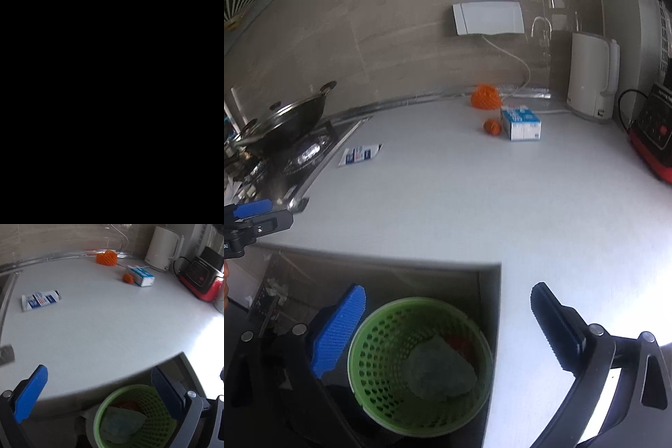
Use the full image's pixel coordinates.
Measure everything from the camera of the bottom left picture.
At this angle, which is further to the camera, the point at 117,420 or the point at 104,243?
the point at 104,243

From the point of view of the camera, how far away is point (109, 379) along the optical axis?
221 millimetres

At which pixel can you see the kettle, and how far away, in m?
[163,251], 0.516 m

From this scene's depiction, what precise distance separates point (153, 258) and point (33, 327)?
647 millimetres

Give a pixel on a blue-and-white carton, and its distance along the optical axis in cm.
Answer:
(140, 275), 41.5 cm

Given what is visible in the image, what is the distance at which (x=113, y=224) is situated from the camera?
456mm

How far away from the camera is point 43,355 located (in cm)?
22.1

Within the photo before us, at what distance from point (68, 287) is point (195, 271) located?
0.60 meters

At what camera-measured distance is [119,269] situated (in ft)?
1.66

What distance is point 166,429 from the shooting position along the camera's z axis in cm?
33.1

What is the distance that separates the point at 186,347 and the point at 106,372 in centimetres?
22.8

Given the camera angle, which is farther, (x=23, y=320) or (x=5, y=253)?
(x=5, y=253)

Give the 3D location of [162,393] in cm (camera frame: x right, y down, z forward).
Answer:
(4.0, 4.4, 8.6)

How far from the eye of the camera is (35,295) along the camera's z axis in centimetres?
30.1

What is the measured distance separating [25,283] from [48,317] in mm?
222

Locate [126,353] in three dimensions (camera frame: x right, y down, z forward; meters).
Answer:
(0.030, 0.036, 0.260)

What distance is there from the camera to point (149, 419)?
0.45 m

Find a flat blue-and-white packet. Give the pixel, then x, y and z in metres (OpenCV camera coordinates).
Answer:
(41, 299), at (-0.190, -0.099, 0.299)

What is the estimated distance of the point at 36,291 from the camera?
0.33 meters

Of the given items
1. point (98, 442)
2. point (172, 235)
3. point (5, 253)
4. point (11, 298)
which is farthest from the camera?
point (172, 235)

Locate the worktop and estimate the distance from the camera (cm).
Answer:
(101,321), 30.0 cm
